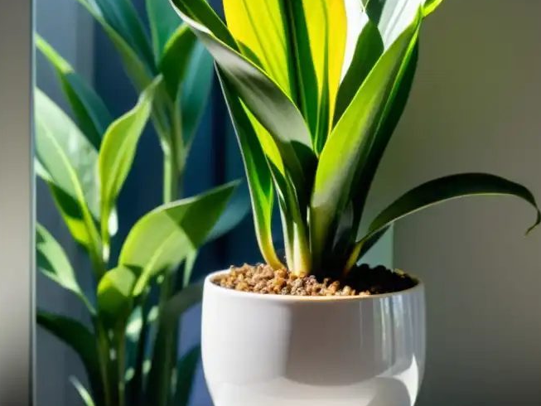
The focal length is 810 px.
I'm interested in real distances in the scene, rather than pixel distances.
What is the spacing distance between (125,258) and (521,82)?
1.32ft

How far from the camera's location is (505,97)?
0.74m

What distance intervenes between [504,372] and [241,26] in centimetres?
40

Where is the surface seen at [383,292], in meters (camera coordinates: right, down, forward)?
(0.08, 0.07, 0.60)

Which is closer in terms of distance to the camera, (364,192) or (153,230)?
(364,192)

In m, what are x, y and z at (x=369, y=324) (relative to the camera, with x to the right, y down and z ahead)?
(0.07, 0.08, 0.57)

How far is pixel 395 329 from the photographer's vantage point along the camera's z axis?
0.58m

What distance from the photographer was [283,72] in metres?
0.63

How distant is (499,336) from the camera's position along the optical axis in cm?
75

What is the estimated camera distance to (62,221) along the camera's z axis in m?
0.80

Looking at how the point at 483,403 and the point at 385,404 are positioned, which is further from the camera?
the point at 483,403

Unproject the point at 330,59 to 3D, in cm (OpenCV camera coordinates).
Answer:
(5, -11, 62)

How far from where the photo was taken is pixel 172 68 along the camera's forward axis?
78cm

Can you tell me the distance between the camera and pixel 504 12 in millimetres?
730

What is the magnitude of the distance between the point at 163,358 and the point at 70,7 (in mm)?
356

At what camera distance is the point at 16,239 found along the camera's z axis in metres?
0.75

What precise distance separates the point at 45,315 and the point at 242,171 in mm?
235

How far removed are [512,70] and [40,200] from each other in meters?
0.46

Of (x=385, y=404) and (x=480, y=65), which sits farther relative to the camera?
(x=480, y=65)

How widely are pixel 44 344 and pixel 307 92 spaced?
14.7 inches

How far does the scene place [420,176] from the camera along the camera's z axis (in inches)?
29.1
